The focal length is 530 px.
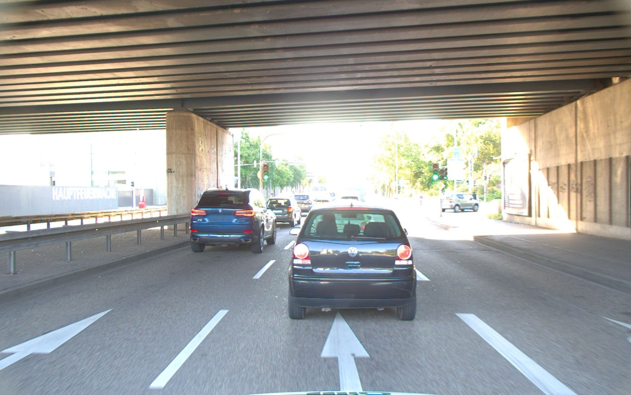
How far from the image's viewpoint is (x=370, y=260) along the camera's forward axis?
606 cm

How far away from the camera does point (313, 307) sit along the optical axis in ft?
19.6

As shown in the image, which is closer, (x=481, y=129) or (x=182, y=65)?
(x=182, y=65)

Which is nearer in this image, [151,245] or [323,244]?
[323,244]

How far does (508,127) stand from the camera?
28.0 metres

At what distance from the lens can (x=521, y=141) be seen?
25.6 m

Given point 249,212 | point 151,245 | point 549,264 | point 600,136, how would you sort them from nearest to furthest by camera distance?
point 549,264 → point 249,212 → point 151,245 → point 600,136

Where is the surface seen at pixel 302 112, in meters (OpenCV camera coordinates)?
(-0.84, -3.64, 24.91)

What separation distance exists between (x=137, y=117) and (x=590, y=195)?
64.9 ft

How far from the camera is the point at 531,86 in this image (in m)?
20.0

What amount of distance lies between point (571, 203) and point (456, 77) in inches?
263

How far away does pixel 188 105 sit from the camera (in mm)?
22976

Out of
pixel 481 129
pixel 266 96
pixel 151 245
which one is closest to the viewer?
pixel 151 245

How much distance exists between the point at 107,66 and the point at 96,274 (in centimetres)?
710

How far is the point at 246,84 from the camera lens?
60.3 ft

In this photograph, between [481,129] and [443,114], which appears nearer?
[443,114]

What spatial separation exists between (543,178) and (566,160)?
2.53m

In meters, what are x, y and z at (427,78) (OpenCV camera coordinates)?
(3.54, -3.64, 17.57)

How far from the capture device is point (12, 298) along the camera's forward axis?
778cm

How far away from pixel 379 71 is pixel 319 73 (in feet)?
6.30

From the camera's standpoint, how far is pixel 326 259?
604cm

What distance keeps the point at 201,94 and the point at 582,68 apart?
12992 millimetres

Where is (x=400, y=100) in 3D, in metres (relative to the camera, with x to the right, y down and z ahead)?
(3.32, -3.72, 22.12)
